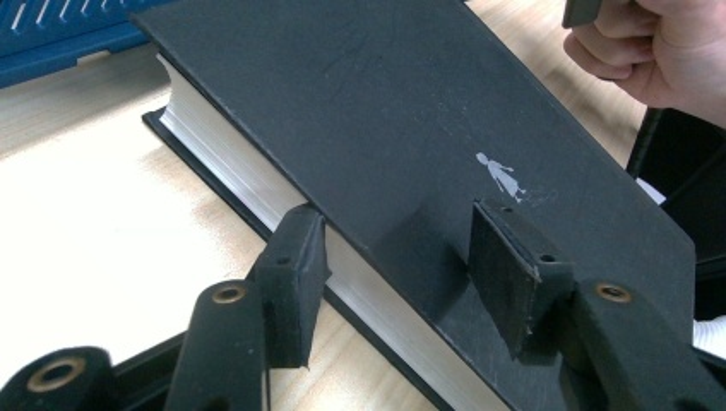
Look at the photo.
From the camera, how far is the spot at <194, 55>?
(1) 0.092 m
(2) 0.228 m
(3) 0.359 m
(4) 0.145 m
(1)
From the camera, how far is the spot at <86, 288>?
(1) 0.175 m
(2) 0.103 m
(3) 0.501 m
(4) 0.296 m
(2)
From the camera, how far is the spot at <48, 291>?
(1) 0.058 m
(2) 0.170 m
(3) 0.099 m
(3)
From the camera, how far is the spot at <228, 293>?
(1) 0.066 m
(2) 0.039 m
(1)
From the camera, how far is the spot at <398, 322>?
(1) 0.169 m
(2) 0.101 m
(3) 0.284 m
(2)
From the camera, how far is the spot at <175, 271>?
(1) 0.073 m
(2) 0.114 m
(2)
